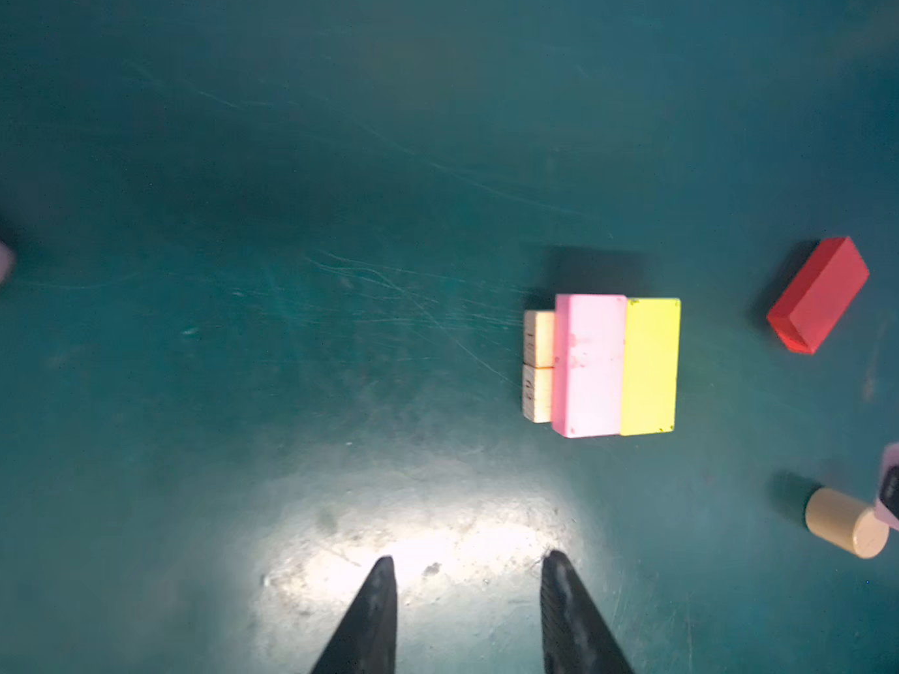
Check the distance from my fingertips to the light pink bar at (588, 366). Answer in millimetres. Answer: 119 mm
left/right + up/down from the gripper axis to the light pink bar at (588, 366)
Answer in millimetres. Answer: 55 mm to the right, then 20 mm down
